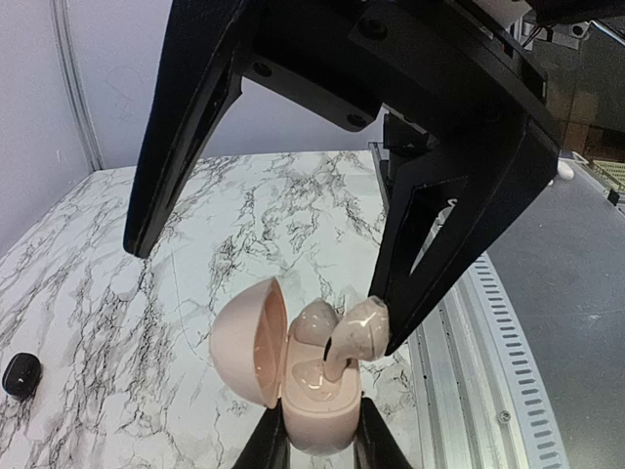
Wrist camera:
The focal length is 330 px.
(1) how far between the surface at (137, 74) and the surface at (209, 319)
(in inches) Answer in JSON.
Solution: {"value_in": 25.1}
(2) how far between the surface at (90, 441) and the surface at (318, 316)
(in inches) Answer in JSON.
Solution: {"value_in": 10.8}
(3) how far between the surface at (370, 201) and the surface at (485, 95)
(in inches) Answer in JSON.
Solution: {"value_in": 16.6}
